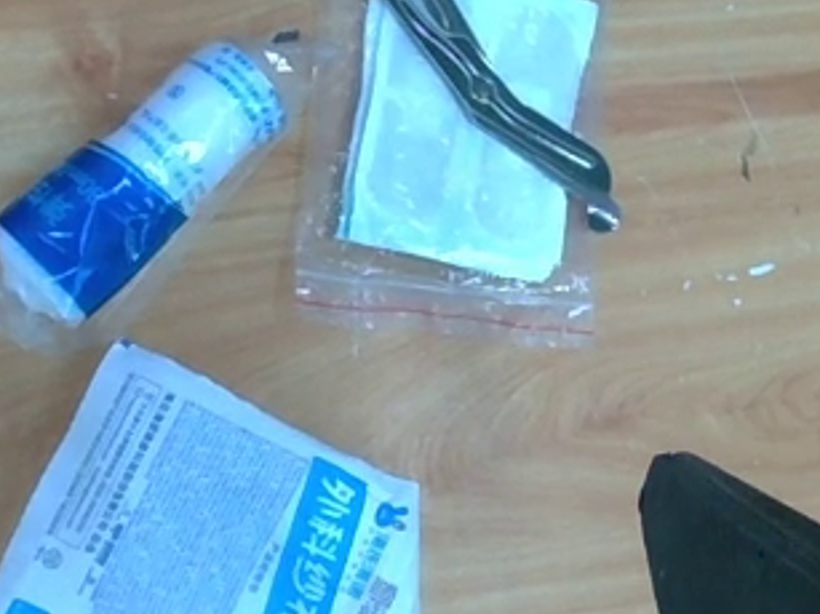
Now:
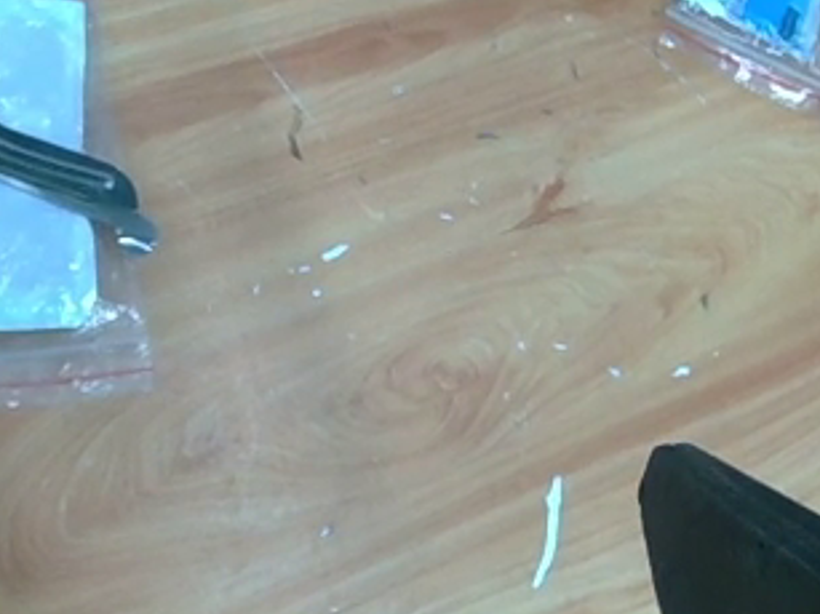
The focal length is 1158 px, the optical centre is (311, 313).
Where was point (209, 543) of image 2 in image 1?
[601, 497]
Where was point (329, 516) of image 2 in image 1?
hidden
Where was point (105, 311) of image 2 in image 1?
[561, 274]
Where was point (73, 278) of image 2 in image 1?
[542, 239]
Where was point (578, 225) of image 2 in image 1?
out of view
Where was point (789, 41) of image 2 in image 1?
out of view
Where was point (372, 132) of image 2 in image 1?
[816, 169]
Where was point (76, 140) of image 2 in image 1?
[567, 122]
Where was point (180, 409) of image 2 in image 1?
[601, 374]
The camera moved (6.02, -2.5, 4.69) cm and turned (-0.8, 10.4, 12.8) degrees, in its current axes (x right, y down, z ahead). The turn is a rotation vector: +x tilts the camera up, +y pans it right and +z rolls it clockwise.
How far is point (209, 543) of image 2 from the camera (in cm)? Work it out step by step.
Match in image 1: (601, 497)
Lens distortion: small
Corrected for the turn = (601, 497) rotated by (0.8, -10.4, -12.8) degrees = (417, 432)
Disparity in x = 417 − 209 = 208 px
Pixels from centre = 417 − 311 = 106 px
Depth = (focal length × move right − pixels from centre × move ahead) ÷ disparity = (1158 × 6.02 − 106 × 4.69) ÷ 208 = (6971.16 − 497.14) ÷ 208 = 6474.02 ÷ 208 = 31.1 cm
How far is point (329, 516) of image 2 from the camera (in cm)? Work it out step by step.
Match in image 1: hidden, so can't triangulate
Estimated depth ≈ 32.2 cm
